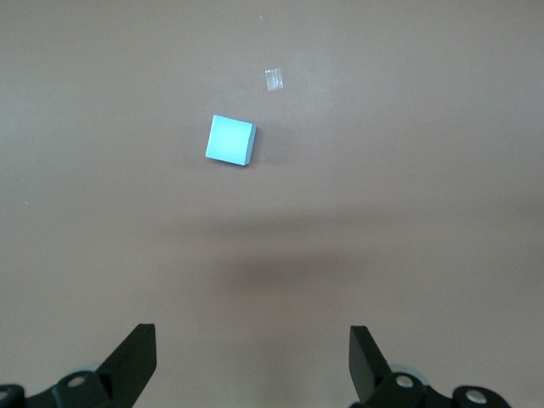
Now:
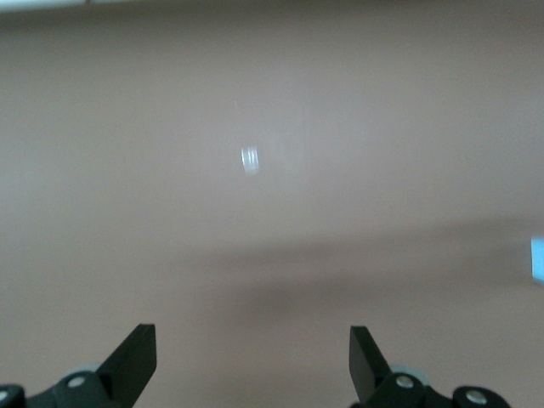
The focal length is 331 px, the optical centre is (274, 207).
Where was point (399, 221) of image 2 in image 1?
[422, 144]
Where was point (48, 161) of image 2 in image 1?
[60, 69]
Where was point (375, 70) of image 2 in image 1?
out of view
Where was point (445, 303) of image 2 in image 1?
[459, 228]
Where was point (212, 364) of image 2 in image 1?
[228, 280]
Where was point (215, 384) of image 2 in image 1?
[231, 299]
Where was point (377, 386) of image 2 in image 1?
on the gripper
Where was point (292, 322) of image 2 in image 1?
[308, 242]
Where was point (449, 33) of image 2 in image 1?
out of view
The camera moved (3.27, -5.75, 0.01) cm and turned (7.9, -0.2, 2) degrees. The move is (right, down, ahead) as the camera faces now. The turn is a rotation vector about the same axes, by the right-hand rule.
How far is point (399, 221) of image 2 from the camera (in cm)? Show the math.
Same point in image 1: (422, 144)
Lens distortion: small
With the camera's turn undone = (422, 144) rotated by (-7.9, 0.2, -2) degrees = (419, 185)
Disparity in y = 185 - 221 = -36 px
Pixels from centre = 185 - 207 = -22 px
Depth = (focal length * move down - pixels from centre * move ahead) / disparity = (331 * (-5.75) - (-22) * 0.01) / (-36) = (-1903.25 - (-0.22)) / (-36) = -1903.03 / (-36) = 52.9 cm
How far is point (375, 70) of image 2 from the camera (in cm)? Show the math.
Same point in image 1: out of view, so can't triangulate
Depth by eye: about 51.1 cm
